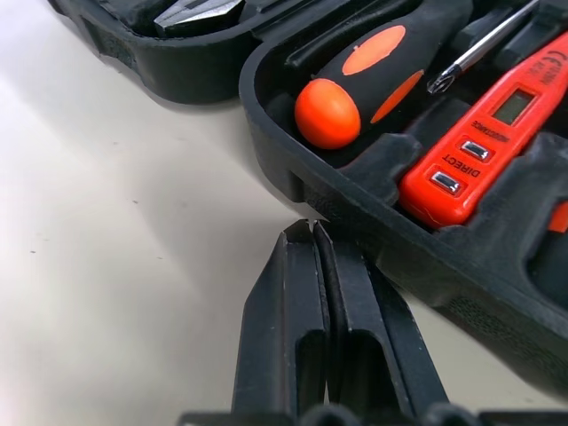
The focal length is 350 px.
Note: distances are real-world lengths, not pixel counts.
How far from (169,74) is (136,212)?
46mm

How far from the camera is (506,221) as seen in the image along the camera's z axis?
3.30 inches

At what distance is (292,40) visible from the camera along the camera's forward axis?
4.27 inches

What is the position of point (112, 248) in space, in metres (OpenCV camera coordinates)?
(-0.051, 0.011, 0.104)

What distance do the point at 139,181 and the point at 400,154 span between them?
82mm

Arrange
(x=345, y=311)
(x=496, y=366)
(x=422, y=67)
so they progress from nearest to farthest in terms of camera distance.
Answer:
1. (x=345, y=311)
2. (x=496, y=366)
3. (x=422, y=67)

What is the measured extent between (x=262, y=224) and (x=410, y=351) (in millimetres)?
59

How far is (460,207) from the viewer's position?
0.09 m

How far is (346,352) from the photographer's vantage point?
0.06 meters

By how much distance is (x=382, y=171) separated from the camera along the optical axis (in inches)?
3.62

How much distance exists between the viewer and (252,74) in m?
0.10

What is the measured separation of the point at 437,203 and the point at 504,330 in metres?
0.03

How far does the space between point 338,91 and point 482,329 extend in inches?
2.89

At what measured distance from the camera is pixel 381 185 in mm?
90

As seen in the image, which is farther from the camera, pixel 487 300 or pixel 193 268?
pixel 193 268

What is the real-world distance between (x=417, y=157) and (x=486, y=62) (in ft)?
0.20

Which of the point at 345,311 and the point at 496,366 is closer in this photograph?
the point at 345,311

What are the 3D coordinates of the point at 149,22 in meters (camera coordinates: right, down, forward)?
(-0.046, -0.065, 0.118)

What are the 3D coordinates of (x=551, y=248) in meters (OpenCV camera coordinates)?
(0.067, 0.009, 0.086)

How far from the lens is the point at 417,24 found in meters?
0.11

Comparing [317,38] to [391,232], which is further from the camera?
[317,38]

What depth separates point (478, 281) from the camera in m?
0.07

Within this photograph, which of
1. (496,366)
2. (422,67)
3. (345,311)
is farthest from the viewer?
(422,67)
